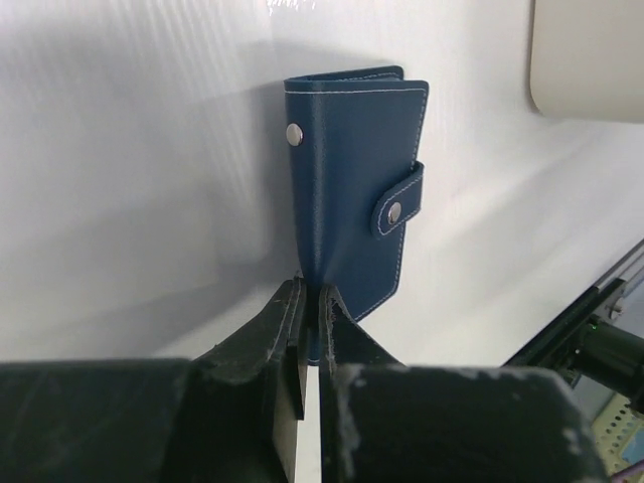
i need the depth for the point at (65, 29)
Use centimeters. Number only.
10.7
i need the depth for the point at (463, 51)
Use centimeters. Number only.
19.4
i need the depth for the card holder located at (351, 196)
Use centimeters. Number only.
14.9
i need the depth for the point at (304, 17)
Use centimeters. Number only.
14.2
